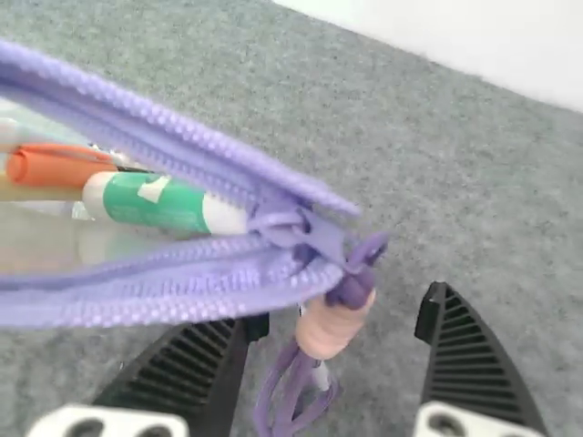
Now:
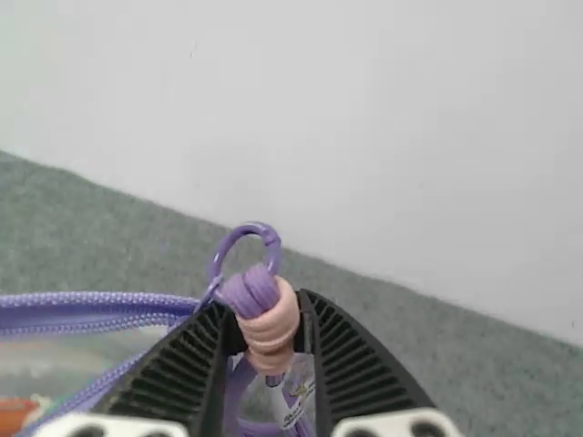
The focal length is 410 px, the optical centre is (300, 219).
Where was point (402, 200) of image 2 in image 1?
out of view
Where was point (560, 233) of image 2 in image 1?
out of view
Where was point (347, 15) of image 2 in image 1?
out of view
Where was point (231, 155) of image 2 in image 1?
out of view
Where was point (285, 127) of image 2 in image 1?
out of view
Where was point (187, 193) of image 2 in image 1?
out of view
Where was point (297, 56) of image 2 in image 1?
out of view
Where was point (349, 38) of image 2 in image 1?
out of view
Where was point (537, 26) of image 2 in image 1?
out of view
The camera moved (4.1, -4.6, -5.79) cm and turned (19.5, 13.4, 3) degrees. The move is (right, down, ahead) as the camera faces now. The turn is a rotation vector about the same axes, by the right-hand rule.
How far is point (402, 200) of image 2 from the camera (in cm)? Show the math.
Match in image 1: out of view, so can't triangulate
Depth ≈ 44.7 cm
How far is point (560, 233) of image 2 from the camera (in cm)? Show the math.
Match in image 1: out of view, so can't triangulate
Depth ≈ 43.5 cm
